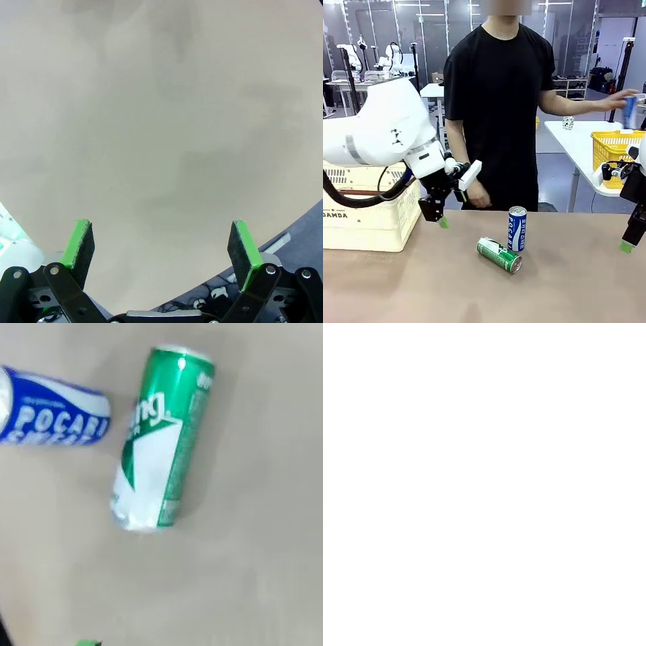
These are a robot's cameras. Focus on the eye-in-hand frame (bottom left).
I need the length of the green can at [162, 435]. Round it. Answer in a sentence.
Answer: In the real world, the longest dimension of the green can at [162, 435] is about 14 cm.
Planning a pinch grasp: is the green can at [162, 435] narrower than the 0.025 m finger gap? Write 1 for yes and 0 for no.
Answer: 0
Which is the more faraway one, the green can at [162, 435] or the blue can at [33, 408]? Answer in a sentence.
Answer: Seen from the camera, of the green can at [162, 435] and the blue can at [33, 408] the further one is the green can.
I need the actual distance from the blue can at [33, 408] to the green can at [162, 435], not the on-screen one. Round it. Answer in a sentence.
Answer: The distance of the blue can at [33, 408] from the green can at [162, 435] is about 9 cm.
